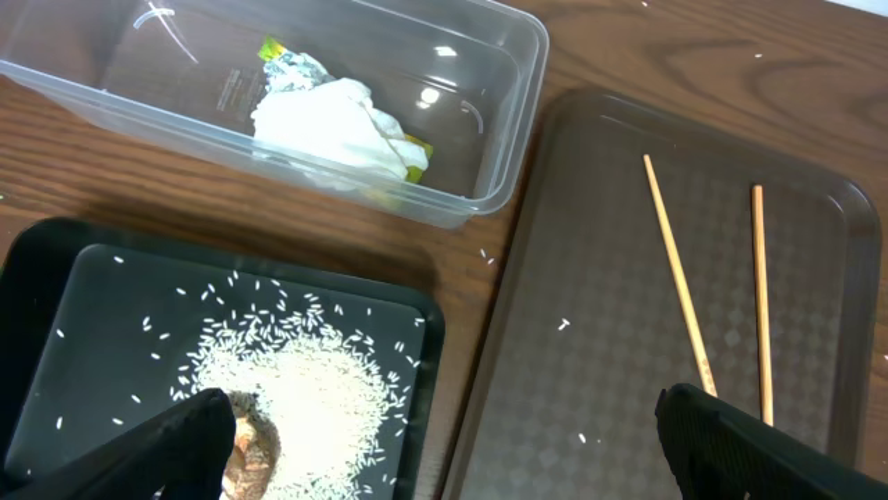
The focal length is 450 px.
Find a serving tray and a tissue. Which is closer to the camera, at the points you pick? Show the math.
Serving tray: at (598, 347), depth ≈ 34.5 cm
Tissue: at (333, 125), depth ≈ 30.0 cm
Compare the depths: 30.0 < 34.5
Answer: tissue
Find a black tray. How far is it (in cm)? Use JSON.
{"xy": [83, 243], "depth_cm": 30.9}
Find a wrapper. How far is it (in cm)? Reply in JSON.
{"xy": [285, 59], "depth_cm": 29.8}
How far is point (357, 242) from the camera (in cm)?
34.0
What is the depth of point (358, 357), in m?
0.322
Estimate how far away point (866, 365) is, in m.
0.362
